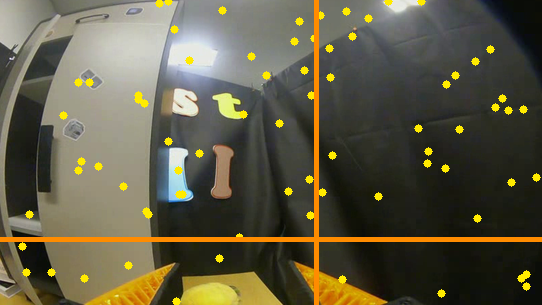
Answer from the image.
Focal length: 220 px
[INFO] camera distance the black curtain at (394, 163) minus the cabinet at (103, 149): 0.402 meters.
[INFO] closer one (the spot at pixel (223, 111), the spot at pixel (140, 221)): The spot at pixel (140, 221).
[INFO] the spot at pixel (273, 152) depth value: 1.304 meters.
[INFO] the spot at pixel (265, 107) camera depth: 1.418 meters.
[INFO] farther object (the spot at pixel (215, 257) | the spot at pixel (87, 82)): The spot at pixel (215, 257).
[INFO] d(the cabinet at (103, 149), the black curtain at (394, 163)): 0.865 meters.
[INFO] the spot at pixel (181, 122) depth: 1.011 meters.
